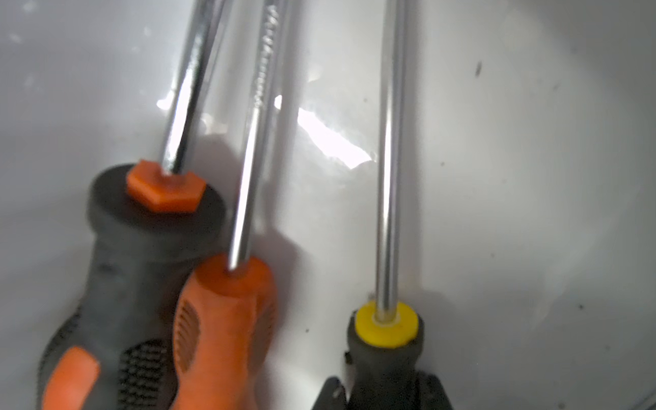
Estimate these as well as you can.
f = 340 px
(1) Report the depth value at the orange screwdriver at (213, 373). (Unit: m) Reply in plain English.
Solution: Seen from the camera, the orange screwdriver at (213, 373) lies at a depth of 0.080 metres.
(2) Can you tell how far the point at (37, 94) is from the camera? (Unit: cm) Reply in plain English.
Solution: Seen from the camera, the point at (37, 94) lies at a depth of 7.2 centimetres.
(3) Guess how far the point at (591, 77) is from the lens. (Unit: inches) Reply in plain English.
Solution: Along the camera's viewing axis, the point at (591, 77) is 2.5 inches out.
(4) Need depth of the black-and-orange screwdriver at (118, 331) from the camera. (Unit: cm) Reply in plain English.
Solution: In this image, the depth of the black-and-orange screwdriver at (118, 331) is roughly 7.8 centimetres.
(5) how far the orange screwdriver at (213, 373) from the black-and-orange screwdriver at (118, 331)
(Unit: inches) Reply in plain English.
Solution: The orange screwdriver at (213, 373) and the black-and-orange screwdriver at (118, 331) are 0.8 inches apart.
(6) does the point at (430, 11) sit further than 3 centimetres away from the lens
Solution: yes
